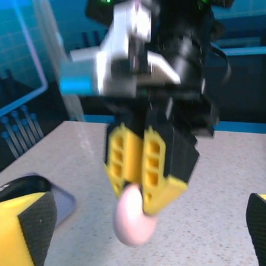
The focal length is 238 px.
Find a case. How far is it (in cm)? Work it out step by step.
Position in the image: (133, 219)
Edges: (119, 198), (146, 241)
Size in the image = sqrt((146 - 119)^2 + (241 - 198)^2) = 51 px
Actual size: about 3.9 cm
Distance from the camera = focal length * actual size / size in the image = 238 * 3.9 / 51 = 18.2 cm
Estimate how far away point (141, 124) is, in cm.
20.9
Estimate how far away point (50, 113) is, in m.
0.833
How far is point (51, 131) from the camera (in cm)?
84.0
